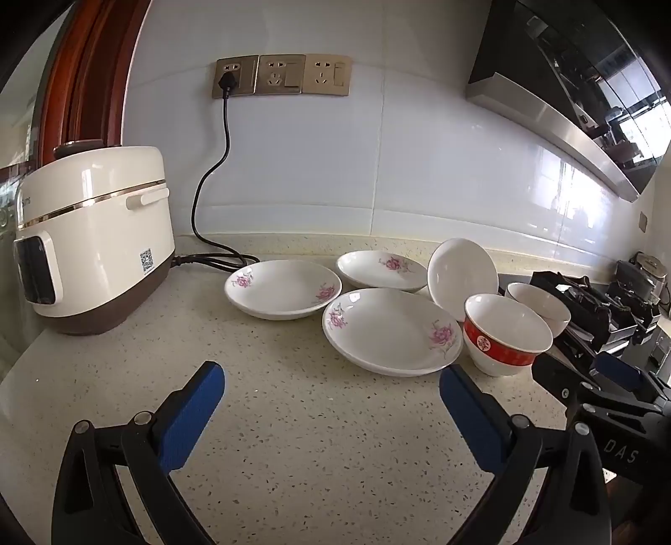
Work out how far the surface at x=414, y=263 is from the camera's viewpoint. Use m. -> 0.420 metres.
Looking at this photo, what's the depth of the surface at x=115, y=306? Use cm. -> 20.9 centimetres.
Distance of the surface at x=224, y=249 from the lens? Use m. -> 0.441 metres.
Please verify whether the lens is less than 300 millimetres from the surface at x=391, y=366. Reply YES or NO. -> YES.
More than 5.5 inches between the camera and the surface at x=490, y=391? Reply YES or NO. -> YES.
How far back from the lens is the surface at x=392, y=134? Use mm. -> 398 millimetres.
